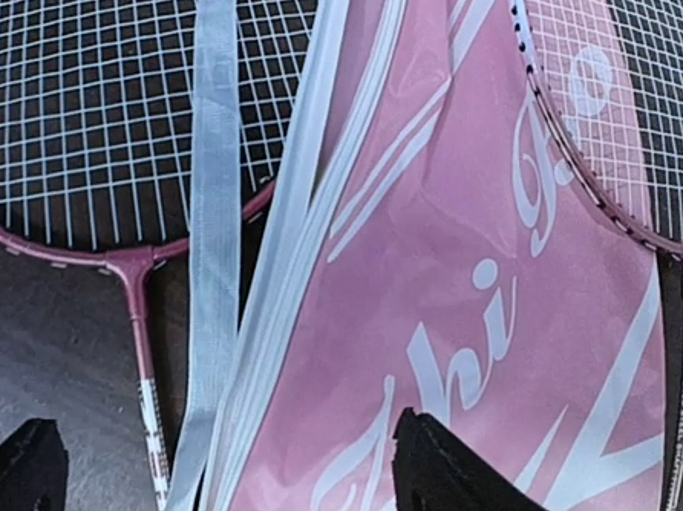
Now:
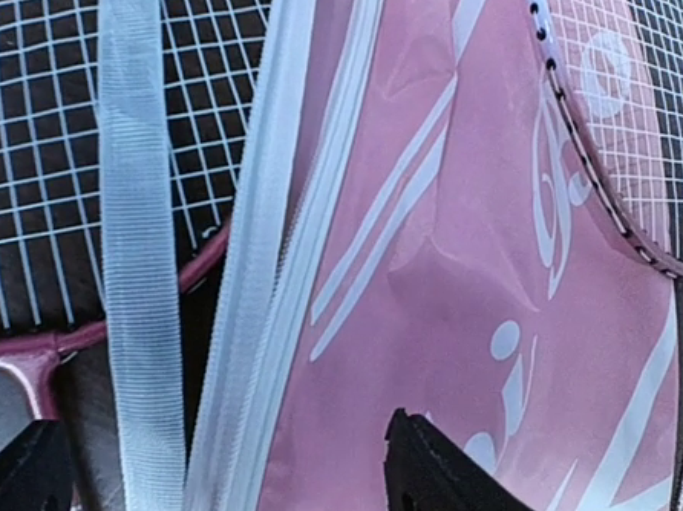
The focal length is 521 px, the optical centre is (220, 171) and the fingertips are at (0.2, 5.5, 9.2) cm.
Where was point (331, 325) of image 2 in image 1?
[344, 238]
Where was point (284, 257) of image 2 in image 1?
[313, 198]
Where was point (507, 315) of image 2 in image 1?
[486, 255]
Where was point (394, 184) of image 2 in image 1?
[396, 151]
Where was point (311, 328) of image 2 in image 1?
[329, 240]
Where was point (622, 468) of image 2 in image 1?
[612, 419]
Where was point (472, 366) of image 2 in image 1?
[456, 289]
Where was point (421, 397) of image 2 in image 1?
[416, 309]
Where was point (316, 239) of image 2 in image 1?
[337, 185]
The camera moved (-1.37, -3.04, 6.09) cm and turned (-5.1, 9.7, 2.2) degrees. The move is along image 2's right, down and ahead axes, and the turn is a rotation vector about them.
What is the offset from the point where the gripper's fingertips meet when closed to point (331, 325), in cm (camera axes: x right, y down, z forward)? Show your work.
In image 1: (344, 238)
Lens distortion: small
With the camera's turn undone = (344, 238) rotated by (5.1, -9.7, -2.2) degrees = (255, 187)
Shift in y = 187 - 325 = -138 px
Pixels from centre = 187 - 171 = 16 px
Depth = (focal length * move down - pixels from centre * move ahead) / shift = (521 * (-3.04) - 16 * 6.09) / (-138) = (-1583.84 - 97.44) / (-138) = -1681.28 / (-138) = 12.2 cm
Right of the camera: about 2.7 cm
Down from the camera: about 3.8 cm
Offset = (right, down, depth) - fingertips = (2.7, 3.8, 12.2) - (0.2, 5.5, 9.2) = (2.5, -1.7, 3.0) cm
If I closed now, would that point be between the fingertips? no
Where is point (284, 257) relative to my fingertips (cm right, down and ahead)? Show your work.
In image 1: (313, 198)
Lens distortion: small
With the camera's turn undone = (313, 198) rotated by (5.1, -9.7, -2.2) degrees = (224, 150)
Shift in y = 150 - 257 = -107 px
Pixels from centre = 150 - 171 = -21 px
Depth = (focal length * move down - pixels from centre * move ahead) / shift = (521 * (-3.04) - (-21) * 6.09) / (-107) = (-1583.84 - (-127.89)) / (-107) = -1455.95 / (-107) = 13.6 cm
Right of the camera = (x - centre x) * depth / focal length = (284 - 220) * 13.6 / 521 = 1.7 cm
Down from the camera = (y - centre y) * depth / focal length = (257 - 171) * 13.6 / 521 = 2.2 cm
Offset = (right, down, depth) - fingertips = (1.7, 2.2, 13.6) - (0.2, 5.5, 9.2) = (1.5, -3.3, 4.4) cm
If I closed now, would that point be between the fingertips? no
